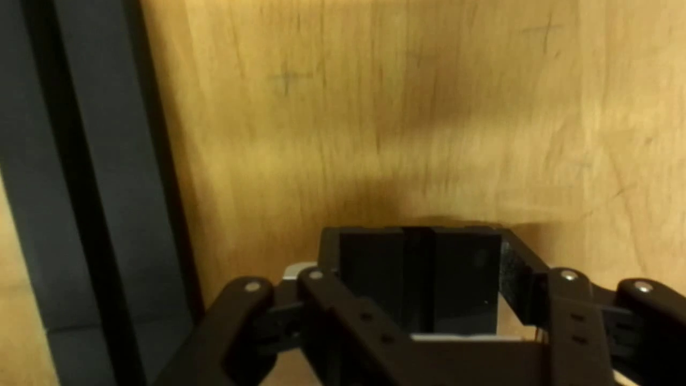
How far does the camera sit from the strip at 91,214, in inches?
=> Looks like 6in.
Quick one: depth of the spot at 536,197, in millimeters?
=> I'd estimate 166mm.
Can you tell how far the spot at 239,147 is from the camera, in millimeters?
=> Around 165mm.
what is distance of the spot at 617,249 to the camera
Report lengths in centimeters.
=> The camera is 17cm from the spot at 617,249.
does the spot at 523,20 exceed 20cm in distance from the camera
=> no
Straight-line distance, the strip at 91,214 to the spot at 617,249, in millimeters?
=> About 221mm.
